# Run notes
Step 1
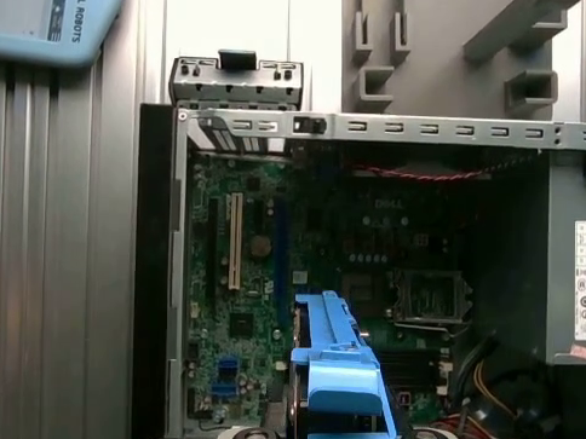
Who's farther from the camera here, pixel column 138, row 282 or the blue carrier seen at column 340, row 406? pixel column 138, row 282
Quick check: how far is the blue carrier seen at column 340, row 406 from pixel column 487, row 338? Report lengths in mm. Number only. 365
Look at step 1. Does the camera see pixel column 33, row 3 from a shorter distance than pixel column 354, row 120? No.
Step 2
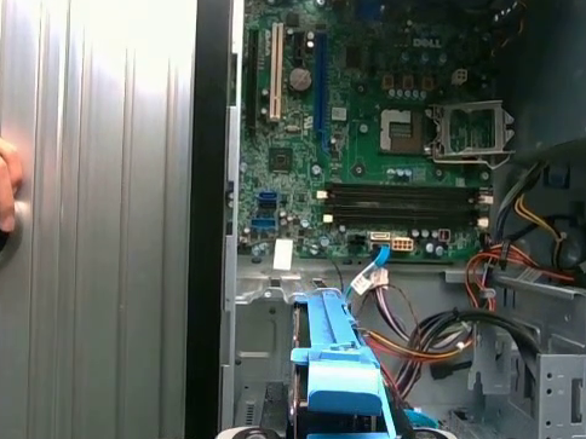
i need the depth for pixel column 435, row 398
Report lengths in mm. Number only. 451
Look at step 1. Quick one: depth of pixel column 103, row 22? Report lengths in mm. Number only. 422
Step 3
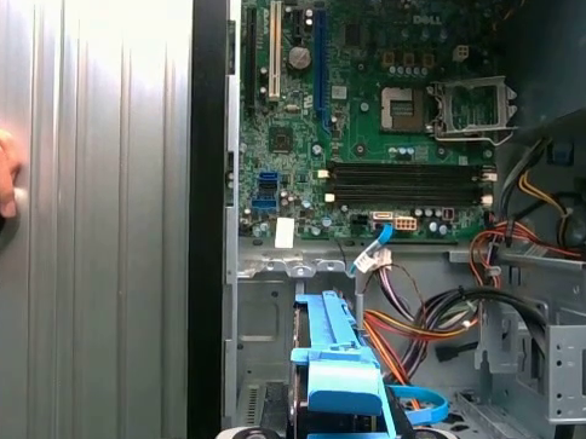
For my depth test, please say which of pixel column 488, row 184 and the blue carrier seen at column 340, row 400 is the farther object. pixel column 488, row 184
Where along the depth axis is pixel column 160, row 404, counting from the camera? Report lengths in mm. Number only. 438
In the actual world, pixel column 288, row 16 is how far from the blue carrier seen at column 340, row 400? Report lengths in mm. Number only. 386
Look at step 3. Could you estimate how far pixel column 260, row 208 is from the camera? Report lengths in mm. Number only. 423
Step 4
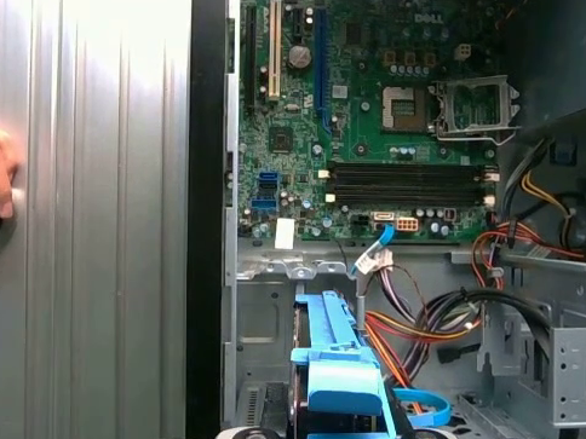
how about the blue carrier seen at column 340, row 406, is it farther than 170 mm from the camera No.
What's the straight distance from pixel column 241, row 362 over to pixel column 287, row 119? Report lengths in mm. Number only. 222
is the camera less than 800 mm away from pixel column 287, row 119 Yes.
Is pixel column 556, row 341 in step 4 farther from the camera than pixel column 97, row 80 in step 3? No.
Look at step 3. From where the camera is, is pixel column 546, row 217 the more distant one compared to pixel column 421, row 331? Yes.
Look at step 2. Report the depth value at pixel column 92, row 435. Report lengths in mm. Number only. 442
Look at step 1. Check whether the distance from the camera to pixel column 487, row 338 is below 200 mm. No.
